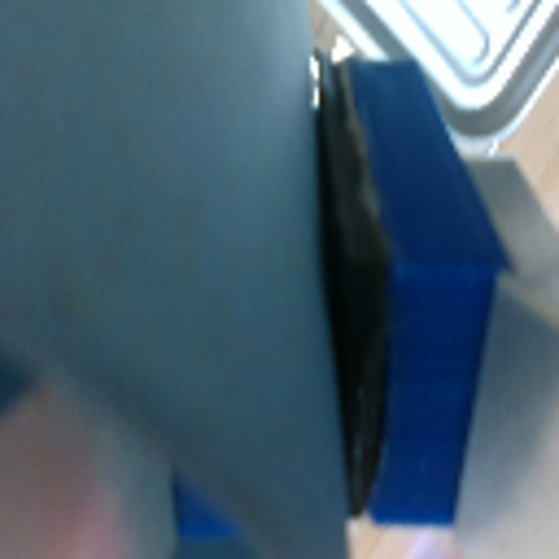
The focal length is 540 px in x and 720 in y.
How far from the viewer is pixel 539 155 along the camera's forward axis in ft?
1.299

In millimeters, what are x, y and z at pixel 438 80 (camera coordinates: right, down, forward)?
(107, -100, 368)

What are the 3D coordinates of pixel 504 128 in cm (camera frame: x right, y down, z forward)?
(15.9, -7.9, 38.5)

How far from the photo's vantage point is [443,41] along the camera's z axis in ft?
1.171

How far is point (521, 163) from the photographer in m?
0.398

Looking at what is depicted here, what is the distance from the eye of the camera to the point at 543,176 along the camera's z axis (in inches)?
15.88

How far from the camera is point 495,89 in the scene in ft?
1.223

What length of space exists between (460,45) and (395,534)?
380 mm

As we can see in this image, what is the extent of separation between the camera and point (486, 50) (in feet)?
1.184

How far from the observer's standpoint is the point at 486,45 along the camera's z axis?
0.359 m

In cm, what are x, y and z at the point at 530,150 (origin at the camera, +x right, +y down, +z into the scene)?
(18.1, -6.9, 39.4)

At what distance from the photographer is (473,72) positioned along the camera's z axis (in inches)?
14.43

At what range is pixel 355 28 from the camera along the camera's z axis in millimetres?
350
